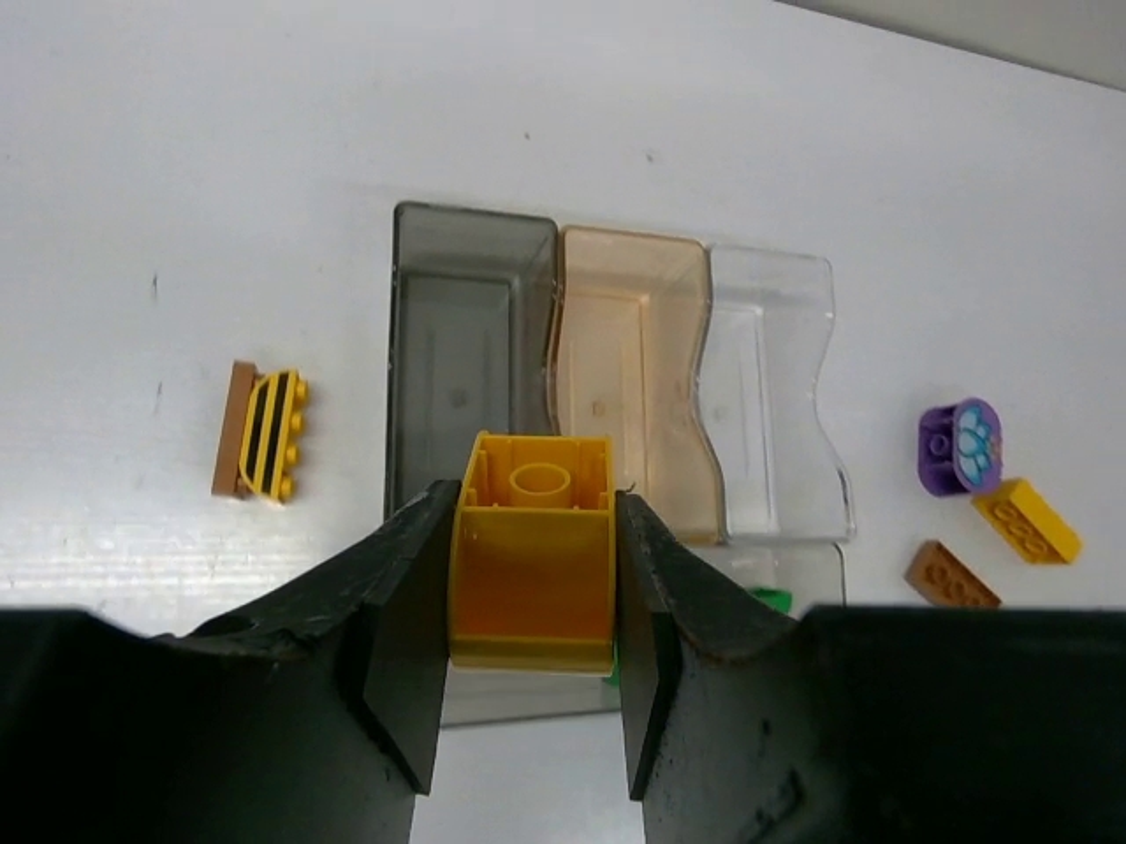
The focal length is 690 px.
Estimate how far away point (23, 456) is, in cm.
31.6
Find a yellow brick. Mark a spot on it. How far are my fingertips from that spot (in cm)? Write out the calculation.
Where the fingertips would meet: pixel (534, 505), depth ≈ 14.9 cm
Yellow brick: pixel (1017, 514), depth ≈ 45.4 cm
Ahead = object depth - fingertip depth = 45.4 - 14.9 = 30.5 cm
Right of the fingertips ≈ 30.8 cm
Down from the fingertips ≈ 4.0 cm
Straight-line distance = √(ahead² + right² + down²) = √(30.5² + 30.8² + 4.0²) = 43.5 cm
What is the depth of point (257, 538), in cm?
33.9
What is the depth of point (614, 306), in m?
0.418
